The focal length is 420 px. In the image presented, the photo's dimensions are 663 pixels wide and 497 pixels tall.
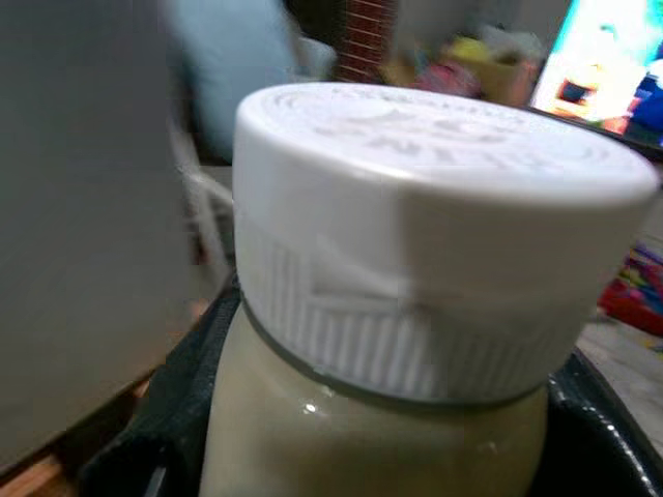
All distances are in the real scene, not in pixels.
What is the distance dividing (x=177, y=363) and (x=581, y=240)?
6.0 centimetres

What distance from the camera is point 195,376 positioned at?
0.060 metres

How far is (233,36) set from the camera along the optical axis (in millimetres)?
899

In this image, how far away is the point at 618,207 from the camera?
0.186 feet

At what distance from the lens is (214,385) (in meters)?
0.061

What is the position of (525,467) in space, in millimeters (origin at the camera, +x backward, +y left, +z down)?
(-61, -28, 33)

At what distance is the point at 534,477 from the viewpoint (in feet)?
0.209

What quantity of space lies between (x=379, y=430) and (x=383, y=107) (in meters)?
0.057

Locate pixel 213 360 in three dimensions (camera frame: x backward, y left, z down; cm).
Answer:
(-6.4, 1.9, 1.8)

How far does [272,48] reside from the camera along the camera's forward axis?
965 mm

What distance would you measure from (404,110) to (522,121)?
26 millimetres

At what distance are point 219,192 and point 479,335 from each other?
34.06 inches

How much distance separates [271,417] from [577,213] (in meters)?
0.049

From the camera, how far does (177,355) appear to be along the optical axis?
0.064 metres

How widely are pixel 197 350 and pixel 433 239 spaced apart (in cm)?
4.0

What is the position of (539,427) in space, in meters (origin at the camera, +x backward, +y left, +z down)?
(-0.062, -0.031, 0.027)

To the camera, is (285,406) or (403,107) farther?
(403,107)

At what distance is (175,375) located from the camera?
60mm

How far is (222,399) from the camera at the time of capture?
6.0cm

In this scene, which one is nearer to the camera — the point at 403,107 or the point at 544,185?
the point at 544,185

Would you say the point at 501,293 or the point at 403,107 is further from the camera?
the point at 403,107
